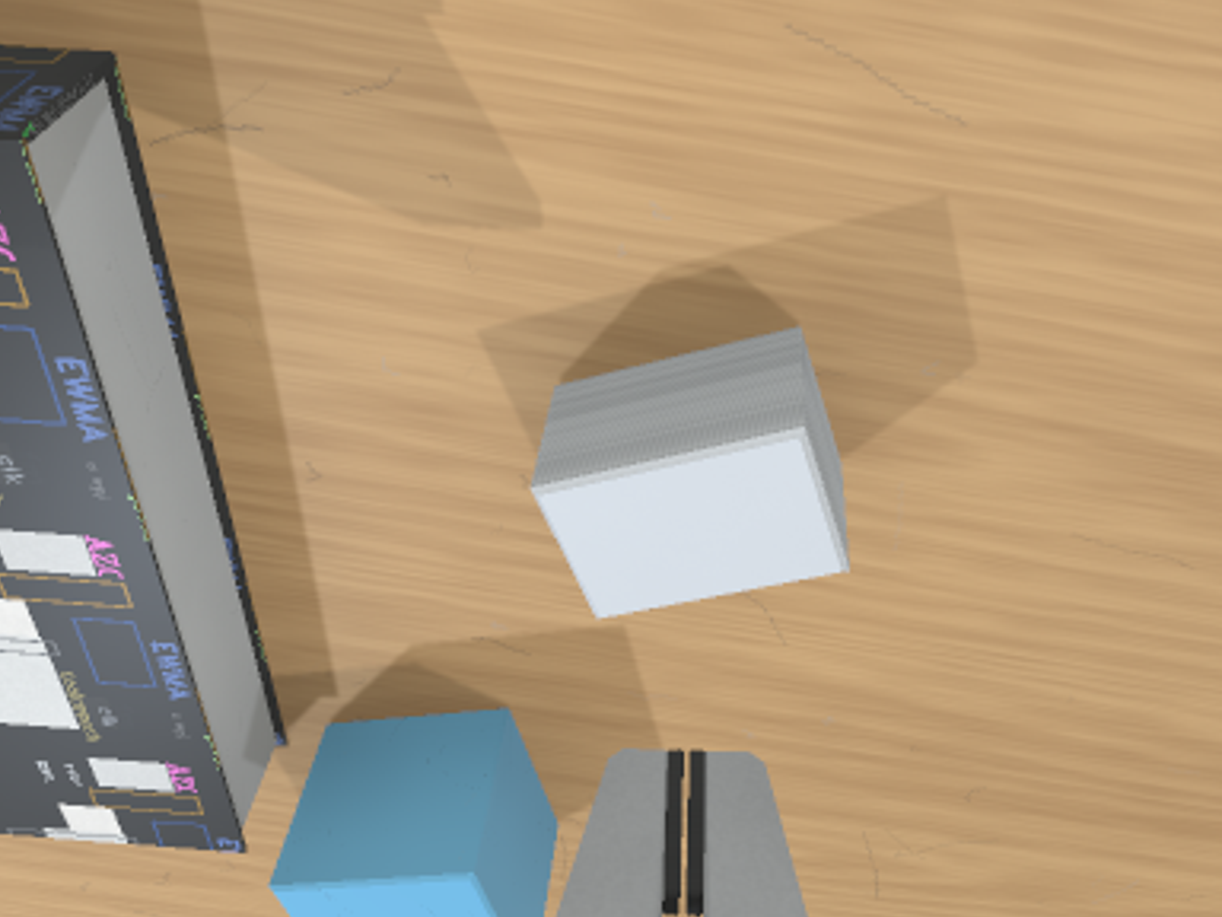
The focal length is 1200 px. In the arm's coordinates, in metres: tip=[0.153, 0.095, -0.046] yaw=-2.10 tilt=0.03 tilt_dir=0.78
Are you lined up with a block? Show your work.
Block: pixel (695, 476)
Where the gripper would land: (703, 488)
Error right in the image ≈ -0.002 m
Error up in the image ≈ 0.003 m
Image right, in the arm's axes = (cos(yaw), sin(yaw)) = (cos(-2.10), sin(-2.10)) = (-0.505, -0.863)
Image up, in the arm's axes = (-sin(yaw), cos(yaw)) = (0.863, -0.505)
Move = error right × image right + error up × image up = -0.002 × (-0.505, -0.863) + 0.003 × (0.863, -0.505) = (0.004, 0.000) m
Goal = tip + move = (0.153, 0.095) + (0.004, 0.000) = (0.157, 0.095) m
Length of the move = √(0.004² + 0.000²) = 0.004 m
Lined up (within 0.02 m)? 0.004 < 0.02, so yes
